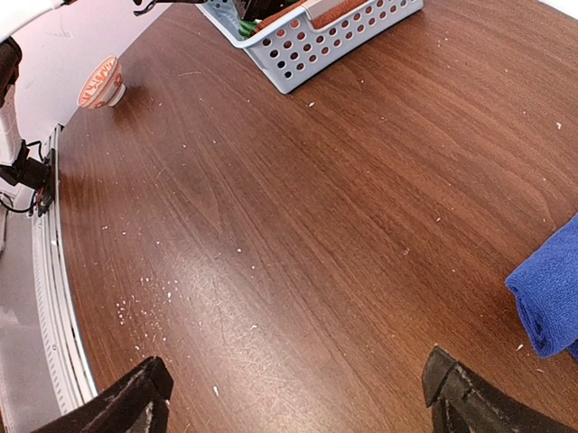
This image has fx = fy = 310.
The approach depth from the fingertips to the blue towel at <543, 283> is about 3.1 cm.
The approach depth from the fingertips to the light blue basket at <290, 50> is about 22.3 cm.
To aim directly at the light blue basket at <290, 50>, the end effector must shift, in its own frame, up.
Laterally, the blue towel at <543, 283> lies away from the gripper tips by 12.5 cm to the right.
